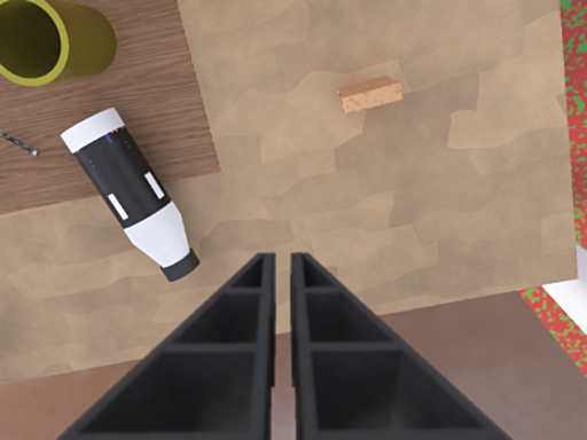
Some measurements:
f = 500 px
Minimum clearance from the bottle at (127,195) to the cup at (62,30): 2.7 cm
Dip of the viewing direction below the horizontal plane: 70°
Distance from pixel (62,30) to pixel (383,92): 19.7 cm
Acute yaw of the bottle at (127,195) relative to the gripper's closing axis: 62°
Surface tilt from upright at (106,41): 2°
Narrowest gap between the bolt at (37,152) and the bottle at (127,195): 4.0 cm
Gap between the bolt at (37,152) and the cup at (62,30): 7.0 cm
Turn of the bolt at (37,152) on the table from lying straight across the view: 29°
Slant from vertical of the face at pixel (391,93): 90°
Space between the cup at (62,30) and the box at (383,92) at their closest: 16.9 cm
